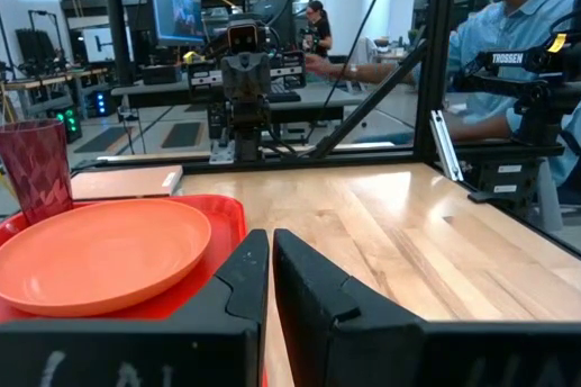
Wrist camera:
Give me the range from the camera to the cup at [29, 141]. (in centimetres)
46.5 cm.
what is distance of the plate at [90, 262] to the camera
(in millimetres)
456 mm.
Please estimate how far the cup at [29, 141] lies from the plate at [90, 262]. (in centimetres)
17.5 cm.
